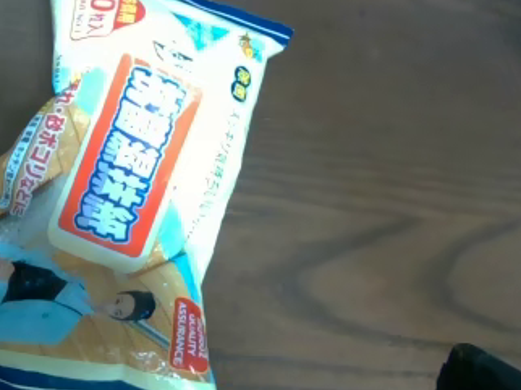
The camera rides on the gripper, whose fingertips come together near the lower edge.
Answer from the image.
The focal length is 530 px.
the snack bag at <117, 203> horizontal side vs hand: left
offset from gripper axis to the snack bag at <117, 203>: left by 2.9 cm, down by 3.4 cm
